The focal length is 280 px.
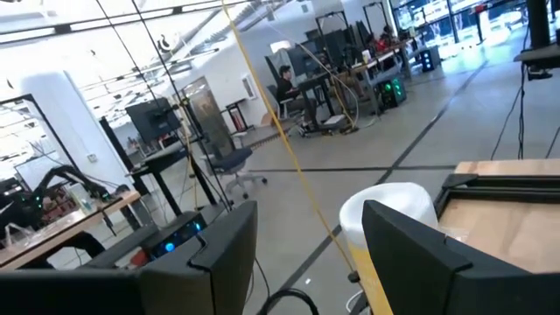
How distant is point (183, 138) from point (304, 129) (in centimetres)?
250.2

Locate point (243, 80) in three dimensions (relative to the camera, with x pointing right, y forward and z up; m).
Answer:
(-0.796, 5.832, 1.636)

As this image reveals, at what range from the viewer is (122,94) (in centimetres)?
454.4

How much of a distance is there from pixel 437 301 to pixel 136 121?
113.96 inches

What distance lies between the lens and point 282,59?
16.029 feet

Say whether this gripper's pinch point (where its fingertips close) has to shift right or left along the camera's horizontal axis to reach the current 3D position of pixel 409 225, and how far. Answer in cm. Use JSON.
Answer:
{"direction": "right", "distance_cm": 2.6}

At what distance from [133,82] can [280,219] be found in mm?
3626

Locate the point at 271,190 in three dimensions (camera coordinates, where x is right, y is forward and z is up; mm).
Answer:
(-130, 3461, -365)

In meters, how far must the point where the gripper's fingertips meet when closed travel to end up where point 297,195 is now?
2.967

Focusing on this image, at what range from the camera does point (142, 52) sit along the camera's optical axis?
4542 mm

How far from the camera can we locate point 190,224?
2.295 m

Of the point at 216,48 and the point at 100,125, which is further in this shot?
the point at 216,48

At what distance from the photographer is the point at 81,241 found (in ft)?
7.253

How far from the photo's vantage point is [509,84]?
3511 millimetres

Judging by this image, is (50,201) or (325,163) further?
(325,163)

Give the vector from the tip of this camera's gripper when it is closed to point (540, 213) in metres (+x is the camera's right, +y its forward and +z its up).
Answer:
(0.445, 0.385, -0.075)

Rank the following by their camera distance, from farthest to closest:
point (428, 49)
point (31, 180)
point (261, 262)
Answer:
point (428, 49)
point (31, 180)
point (261, 262)

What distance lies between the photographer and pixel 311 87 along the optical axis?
4577 mm

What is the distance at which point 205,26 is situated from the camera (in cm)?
540.1

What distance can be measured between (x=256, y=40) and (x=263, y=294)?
5025mm

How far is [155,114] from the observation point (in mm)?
2746

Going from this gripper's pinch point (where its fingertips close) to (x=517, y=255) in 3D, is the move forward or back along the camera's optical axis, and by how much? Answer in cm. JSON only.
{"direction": "forward", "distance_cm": 32.8}

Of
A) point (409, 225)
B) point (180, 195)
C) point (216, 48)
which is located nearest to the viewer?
point (409, 225)

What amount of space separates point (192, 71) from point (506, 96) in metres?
4.994

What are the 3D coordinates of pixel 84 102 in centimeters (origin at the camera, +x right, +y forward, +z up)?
(-288.3, 408.7, 83.9)

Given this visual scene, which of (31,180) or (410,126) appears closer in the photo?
(31,180)

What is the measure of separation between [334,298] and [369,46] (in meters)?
4.435
